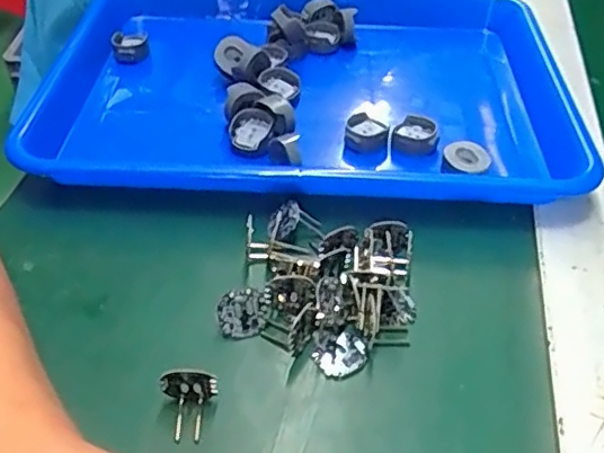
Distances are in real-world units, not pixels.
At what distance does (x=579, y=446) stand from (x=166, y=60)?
44.6 centimetres

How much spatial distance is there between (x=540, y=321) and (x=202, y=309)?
0.535ft

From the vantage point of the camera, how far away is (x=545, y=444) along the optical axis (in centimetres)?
28.1

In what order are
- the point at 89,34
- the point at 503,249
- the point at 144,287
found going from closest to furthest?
the point at 144,287 → the point at 503,249 → the point at 89,34

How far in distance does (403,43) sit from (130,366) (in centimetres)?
36.8

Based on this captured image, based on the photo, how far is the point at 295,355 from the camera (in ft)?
1.024

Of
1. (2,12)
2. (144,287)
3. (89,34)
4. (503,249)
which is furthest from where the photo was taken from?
(2,12)

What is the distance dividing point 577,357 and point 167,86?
16.41 inches

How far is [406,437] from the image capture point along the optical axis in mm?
283

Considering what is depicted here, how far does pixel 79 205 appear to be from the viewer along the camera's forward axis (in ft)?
1.265

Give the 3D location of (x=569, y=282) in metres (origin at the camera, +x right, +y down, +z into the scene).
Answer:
(0.137, 0.029, 0.351)

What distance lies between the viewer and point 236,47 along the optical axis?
0.465 m

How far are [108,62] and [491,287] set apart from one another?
1.036 feet

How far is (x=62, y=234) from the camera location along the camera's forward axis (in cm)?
36.8

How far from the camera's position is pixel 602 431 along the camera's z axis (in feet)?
0.940

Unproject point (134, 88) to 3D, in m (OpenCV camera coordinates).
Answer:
(-0.128, -0.105, 0.522)

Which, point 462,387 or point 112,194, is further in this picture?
point 112,194

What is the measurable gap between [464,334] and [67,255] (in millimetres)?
205

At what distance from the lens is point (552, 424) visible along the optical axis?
288 millimetres

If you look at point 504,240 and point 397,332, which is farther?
point 504,240

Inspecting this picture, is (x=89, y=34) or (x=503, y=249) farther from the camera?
(x=89, y=34)

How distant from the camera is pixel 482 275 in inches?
14.24

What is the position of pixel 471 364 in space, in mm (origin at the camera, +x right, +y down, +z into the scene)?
(77, 63, 311)
